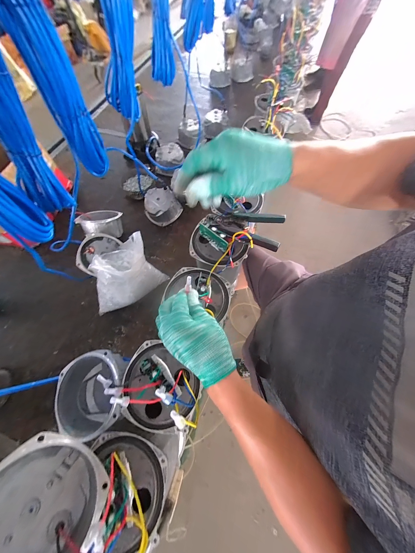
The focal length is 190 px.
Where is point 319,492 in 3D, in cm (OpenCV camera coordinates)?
(13.1, 25.2, 22.2)

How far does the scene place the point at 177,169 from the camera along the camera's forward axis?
702 millimetres

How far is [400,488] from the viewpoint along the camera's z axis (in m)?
0.144

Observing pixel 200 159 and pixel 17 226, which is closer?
pixel 200 159

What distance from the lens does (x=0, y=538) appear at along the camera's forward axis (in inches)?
8.79

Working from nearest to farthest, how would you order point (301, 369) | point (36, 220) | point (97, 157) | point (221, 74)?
point (301, 369) < point (36, 220) < point (97, 157) < point (221, 74)

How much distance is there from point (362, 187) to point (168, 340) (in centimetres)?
36.0

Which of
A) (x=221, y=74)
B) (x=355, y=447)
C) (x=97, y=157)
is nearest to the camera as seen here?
(x=355, y=447)

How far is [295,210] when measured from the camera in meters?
0.716

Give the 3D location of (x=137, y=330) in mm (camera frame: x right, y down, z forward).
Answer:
(-216, 169, 592)

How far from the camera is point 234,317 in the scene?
1390 mm

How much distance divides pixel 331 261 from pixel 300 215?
0.738 ft

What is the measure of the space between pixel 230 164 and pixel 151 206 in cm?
53.9

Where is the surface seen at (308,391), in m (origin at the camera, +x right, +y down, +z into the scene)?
(0.129, 0.146, 0.242)

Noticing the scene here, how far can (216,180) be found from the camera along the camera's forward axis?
24.1cm

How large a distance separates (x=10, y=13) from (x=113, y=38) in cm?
22.2

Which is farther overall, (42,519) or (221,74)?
(221,74)

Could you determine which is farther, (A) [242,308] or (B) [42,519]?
(A) [242,308]

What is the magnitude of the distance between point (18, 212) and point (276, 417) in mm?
507

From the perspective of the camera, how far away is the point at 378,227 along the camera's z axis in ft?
2.095

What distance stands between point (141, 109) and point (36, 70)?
0.668 metres

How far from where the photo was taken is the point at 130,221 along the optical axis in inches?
29.96

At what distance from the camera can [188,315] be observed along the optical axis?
27.9 centimetres
